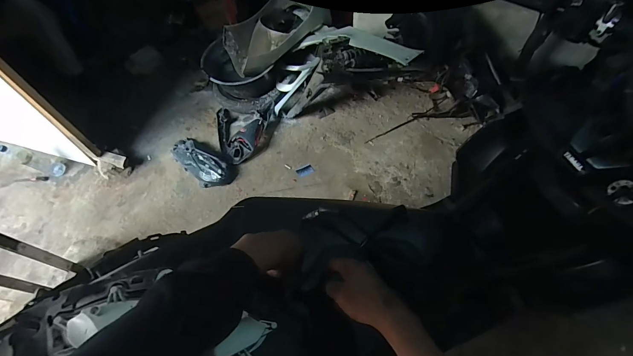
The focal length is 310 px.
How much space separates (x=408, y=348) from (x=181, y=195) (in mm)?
1495

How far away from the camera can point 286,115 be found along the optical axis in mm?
1767

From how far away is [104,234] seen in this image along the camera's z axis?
5.002ft

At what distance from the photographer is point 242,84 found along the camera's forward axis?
5.619ft

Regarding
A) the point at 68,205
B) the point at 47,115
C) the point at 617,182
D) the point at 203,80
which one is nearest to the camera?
the point at 617,182

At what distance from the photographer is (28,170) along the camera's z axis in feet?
5.55

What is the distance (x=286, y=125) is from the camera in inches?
70.59

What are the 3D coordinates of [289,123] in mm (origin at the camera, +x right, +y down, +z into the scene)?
(-157, -314, 1791)

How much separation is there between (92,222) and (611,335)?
2266 mm

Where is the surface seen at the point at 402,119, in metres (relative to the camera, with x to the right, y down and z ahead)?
(0.477, -0.326, 1.722)

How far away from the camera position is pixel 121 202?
1605mm

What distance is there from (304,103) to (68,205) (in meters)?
1.34

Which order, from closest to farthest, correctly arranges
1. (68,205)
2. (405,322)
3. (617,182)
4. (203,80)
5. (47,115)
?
(405,322) → (617,182) → (47,115) → (68,205) → (203,80)

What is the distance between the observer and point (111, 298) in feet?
1.23

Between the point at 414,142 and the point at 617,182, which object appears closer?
the point at 617,182

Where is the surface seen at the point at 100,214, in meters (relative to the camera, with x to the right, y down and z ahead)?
(-1.107, 0.187, 1.588)

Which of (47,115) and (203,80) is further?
(203,80)

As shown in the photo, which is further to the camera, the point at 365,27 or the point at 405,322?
the point at 365,27

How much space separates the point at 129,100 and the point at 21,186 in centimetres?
74.0

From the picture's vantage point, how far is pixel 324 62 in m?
1.46

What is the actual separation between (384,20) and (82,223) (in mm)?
1801

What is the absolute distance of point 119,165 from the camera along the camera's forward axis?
163.2cm

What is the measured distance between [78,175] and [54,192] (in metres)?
0.14
